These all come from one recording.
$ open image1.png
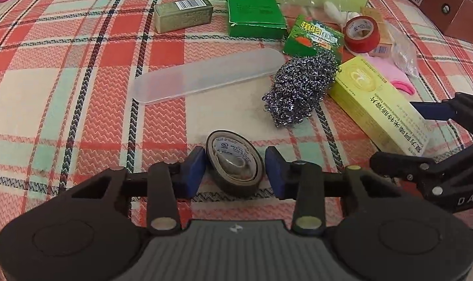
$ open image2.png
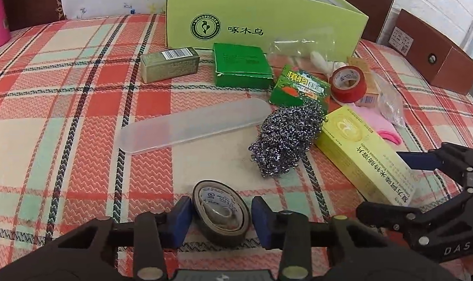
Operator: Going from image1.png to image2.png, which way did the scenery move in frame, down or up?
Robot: down
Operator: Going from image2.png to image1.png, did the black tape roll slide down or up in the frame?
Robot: up
